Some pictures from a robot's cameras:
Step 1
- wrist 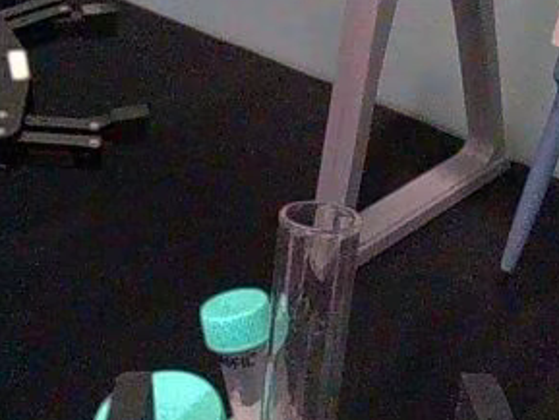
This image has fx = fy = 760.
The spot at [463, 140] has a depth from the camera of 54 cm.
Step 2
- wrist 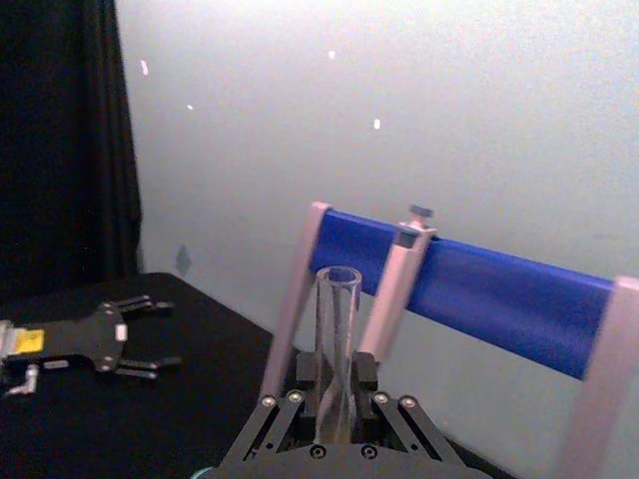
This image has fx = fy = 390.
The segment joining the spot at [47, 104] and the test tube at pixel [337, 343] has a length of 98 cm.
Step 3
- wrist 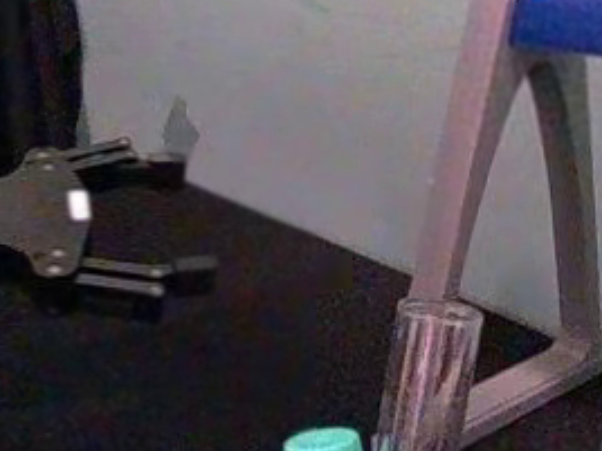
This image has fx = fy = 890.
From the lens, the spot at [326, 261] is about 68 cm away.
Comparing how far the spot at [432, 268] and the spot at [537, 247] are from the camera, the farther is the spot at [537, 247].
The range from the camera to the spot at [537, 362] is 50 cm.
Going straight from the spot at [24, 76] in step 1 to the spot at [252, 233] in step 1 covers 17 cm.
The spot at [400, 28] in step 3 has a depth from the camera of 61 cm.
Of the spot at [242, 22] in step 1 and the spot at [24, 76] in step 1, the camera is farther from the spot at [242, 22] in step 1.
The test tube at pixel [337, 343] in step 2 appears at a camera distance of 14 cm.
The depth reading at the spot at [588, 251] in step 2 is 35 cm.
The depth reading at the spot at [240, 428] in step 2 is 47 cm.
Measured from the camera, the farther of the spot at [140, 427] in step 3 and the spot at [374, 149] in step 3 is the spot at [374, 149] in step 3.
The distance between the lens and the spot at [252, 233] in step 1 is 47 cm.
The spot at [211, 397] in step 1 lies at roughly 20 cm from the camera.
